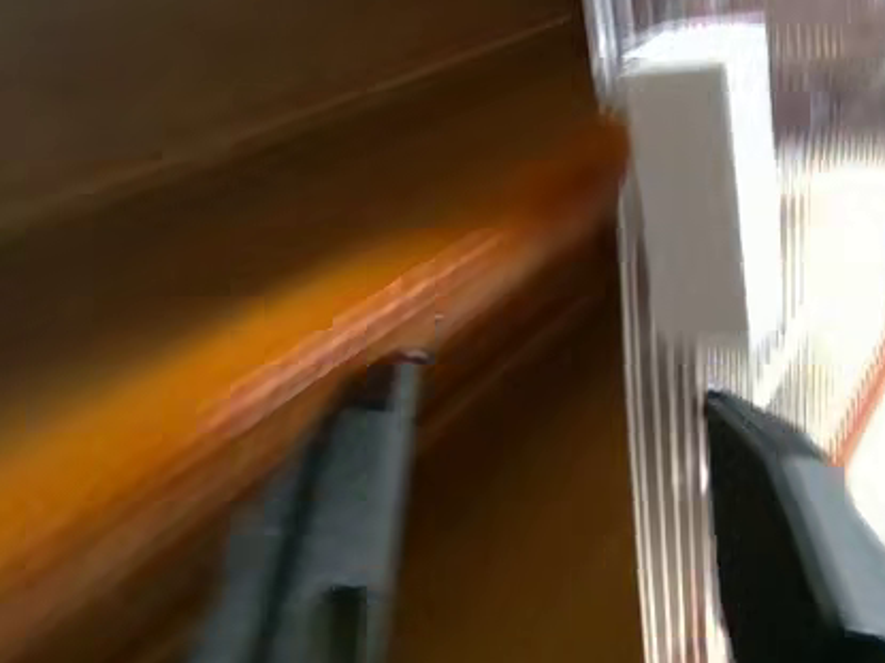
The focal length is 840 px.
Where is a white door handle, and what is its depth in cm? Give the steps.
Position in the image: (694, 180)
Endpoints: (638, 192), (776, 181)
Size in pixels = √((776 − 638)² + (192 − 181)²) = 138 px
Physical size ≈ 2.2 cm
Distance from the camera = focal length × physical size ÷ size in pixels = 840 × 2.2 ÷ 138 = 13.4 cm
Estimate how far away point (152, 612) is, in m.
0.086
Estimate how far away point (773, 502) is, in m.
0.086
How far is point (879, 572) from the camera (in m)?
0.078
